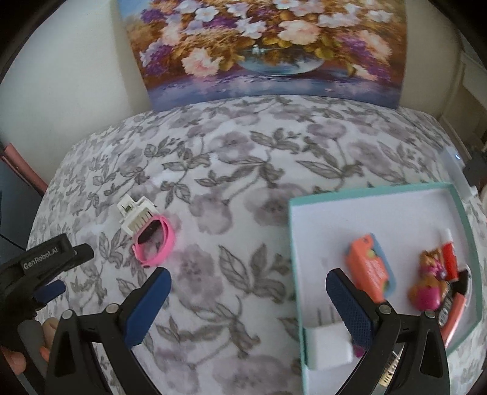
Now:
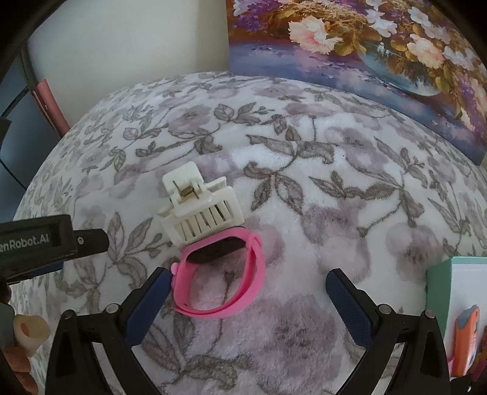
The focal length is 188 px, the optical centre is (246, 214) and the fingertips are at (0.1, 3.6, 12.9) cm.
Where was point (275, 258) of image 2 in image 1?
[177, 230]
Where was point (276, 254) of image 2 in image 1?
[177, 227]
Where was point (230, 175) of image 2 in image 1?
[153, 193]
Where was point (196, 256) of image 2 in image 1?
[141, 239]
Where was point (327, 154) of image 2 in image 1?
[205, 161]
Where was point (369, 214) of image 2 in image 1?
[231, 190]
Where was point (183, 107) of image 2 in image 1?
[127, 152]
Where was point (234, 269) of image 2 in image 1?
[159, 240]
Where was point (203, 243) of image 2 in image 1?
[141, 231]
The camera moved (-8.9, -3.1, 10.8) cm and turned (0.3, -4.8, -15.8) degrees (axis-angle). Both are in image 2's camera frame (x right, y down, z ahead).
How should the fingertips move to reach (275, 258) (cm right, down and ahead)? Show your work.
Same point in image 1: (177, 230)
Lens distortion: too large to triangulate
Estimated depth ≈ 12.1 cm
Right of the camera ≈ 1.9 cm
Down from the camera ≈ 3.0 cm
From the fingertips = (right, down, depth) − fingertips = (1.9, 3.0, 12.1) − (0.1, 3.6, 12.9) = (1.8, -0.6, -0.8) cm
If I closed now, would that point be between the fingertips? yes
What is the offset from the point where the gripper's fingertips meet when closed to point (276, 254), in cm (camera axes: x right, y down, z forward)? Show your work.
Same point in image 1: (177, 227)
Lens distortion: too large to triangulate
Estimated depth ≈ 12.2 cm
Right of the camera = (x − centre x) × depth ÷ focal length = (276 − 246) × 12.2 ÷ 188 = 1.9 cm
Down from the camera = (y − centre y) × depth ÷ focal length = (254 − 214) × 12.2 ÷ 188 = 2.6 cm
From the fingertips = (right, down, depth) − fingertips = (1.9, 2.6, 12.2) − (0.1, 3.6, 12.9) = (1.8, -1.0, -0.7) cm
If I closed now, would that point be between the fingertips? maybe
